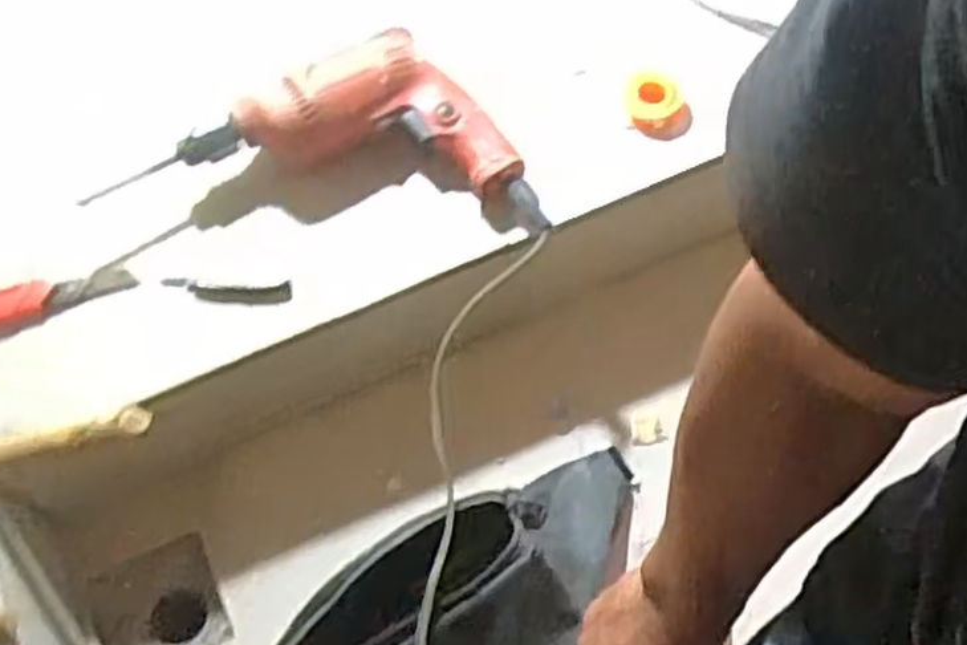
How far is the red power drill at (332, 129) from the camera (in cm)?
76.1
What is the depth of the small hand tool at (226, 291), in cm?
73.7
